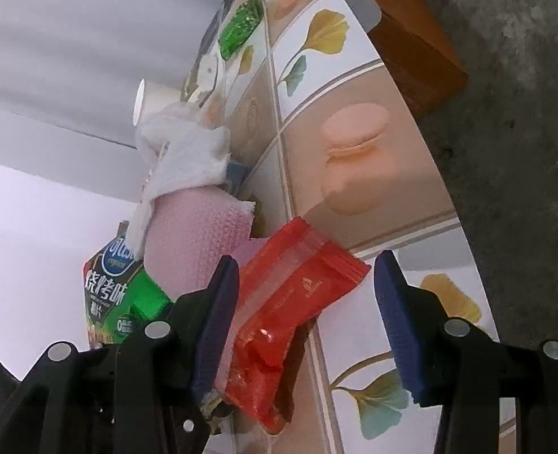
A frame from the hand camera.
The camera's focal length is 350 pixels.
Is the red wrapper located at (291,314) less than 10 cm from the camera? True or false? False.
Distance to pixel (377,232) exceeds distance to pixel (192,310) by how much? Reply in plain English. 5.8 cm, approximately.
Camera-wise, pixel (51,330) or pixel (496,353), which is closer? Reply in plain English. Pixel (496,353), it seems.
